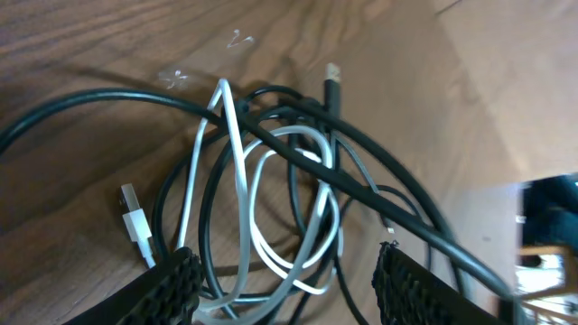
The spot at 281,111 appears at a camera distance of 203 mm.
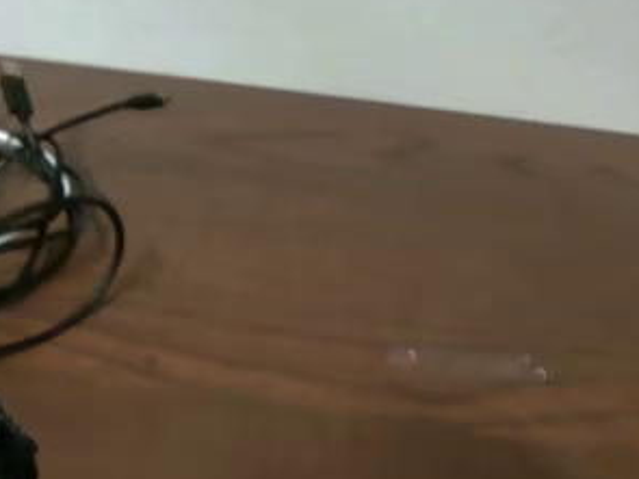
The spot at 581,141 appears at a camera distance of 565 mm.
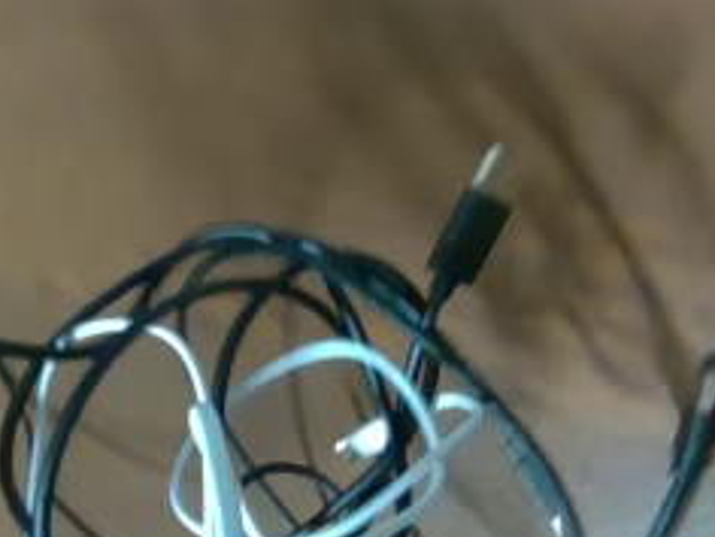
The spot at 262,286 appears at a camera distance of 439 mm.
